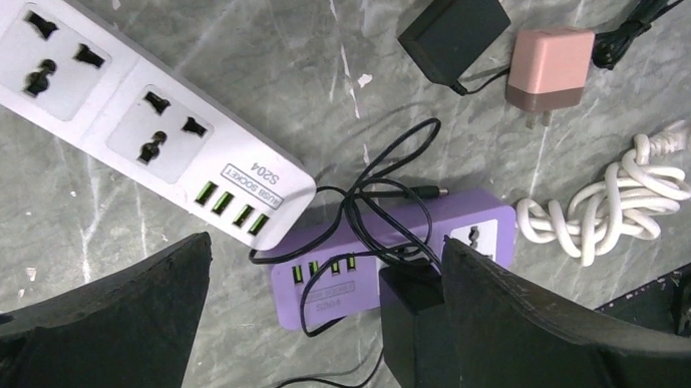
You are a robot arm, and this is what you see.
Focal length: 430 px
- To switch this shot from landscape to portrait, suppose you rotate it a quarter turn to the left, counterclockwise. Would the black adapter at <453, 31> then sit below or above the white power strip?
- Above.
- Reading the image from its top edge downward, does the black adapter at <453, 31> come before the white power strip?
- Yes.
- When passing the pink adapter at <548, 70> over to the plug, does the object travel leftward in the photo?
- Yes.
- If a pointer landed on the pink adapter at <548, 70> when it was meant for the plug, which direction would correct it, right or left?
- Left.
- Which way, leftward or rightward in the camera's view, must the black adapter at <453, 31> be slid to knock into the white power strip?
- Leftward.
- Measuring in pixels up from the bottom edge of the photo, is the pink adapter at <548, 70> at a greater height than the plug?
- Yes.
